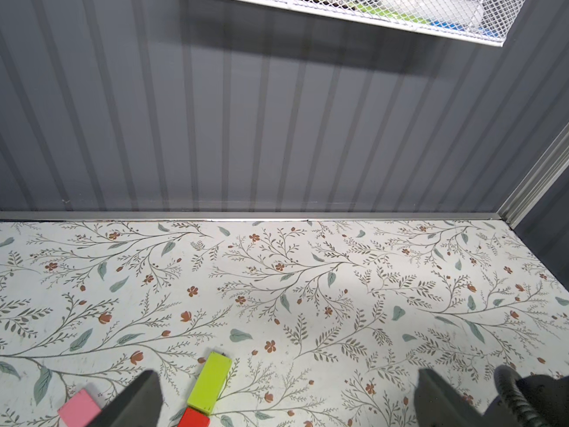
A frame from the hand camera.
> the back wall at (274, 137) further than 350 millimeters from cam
yep
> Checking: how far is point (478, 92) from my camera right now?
about 529 millimeters
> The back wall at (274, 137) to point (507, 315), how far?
about 500 millimeters
